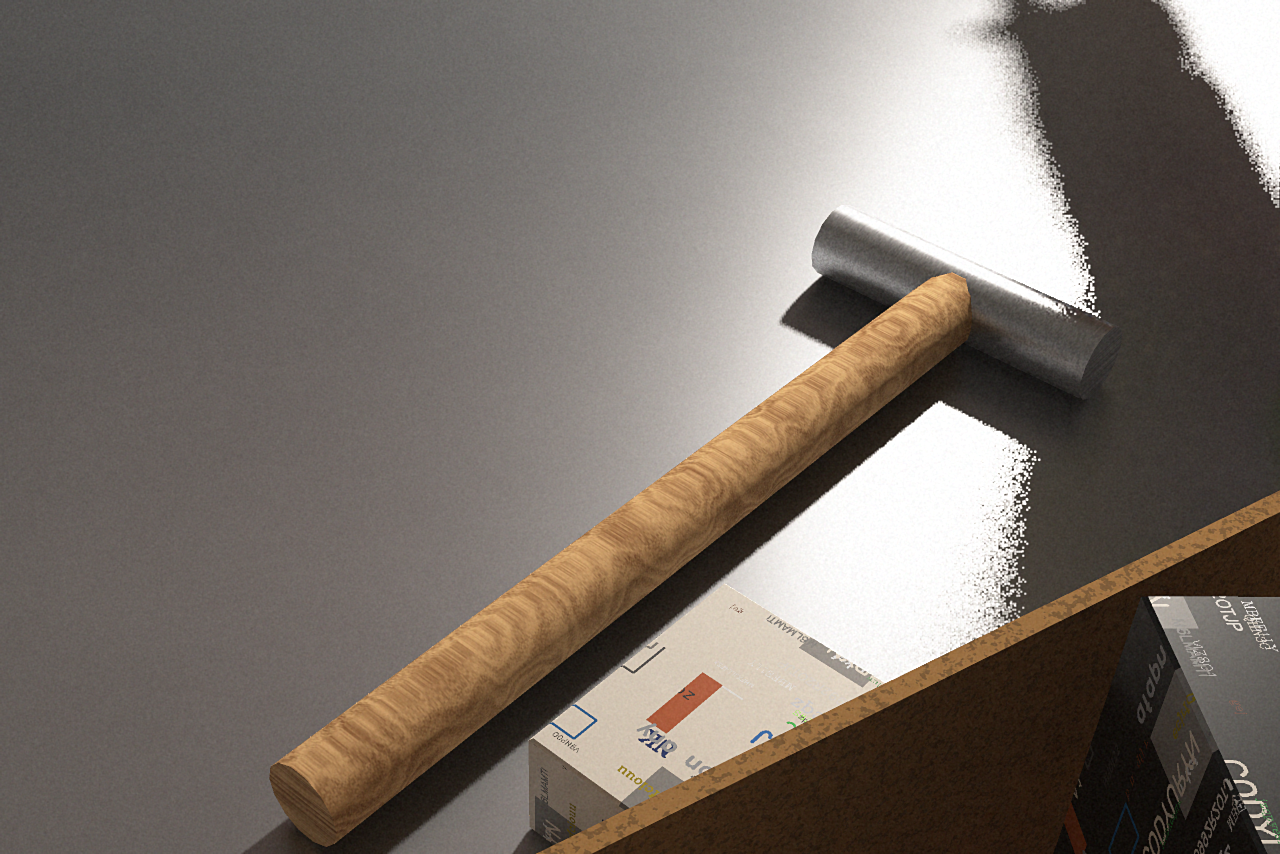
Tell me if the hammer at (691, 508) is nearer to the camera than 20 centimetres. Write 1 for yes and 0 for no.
0
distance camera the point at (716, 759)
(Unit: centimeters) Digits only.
43.1
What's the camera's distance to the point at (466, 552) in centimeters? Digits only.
53.5
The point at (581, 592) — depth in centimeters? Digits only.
49.0
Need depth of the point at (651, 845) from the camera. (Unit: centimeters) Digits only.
31.2
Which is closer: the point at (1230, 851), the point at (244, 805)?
point at (1230, 851)
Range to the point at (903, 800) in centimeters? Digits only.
35.6
